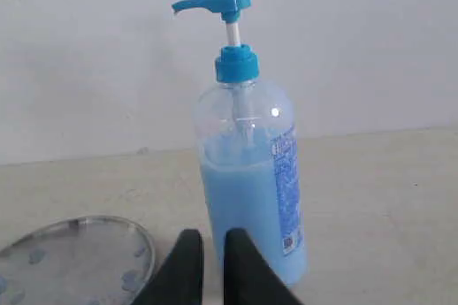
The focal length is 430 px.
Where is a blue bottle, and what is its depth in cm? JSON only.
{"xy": [250, 130], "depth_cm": 34.4}
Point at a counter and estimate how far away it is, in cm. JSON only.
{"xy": [405, 232], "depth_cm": 46.4}
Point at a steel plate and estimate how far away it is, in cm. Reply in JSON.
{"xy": [70, 277], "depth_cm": 48.2}
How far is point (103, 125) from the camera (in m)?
0.745
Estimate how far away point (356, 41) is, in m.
0.636
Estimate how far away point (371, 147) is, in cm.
65.6
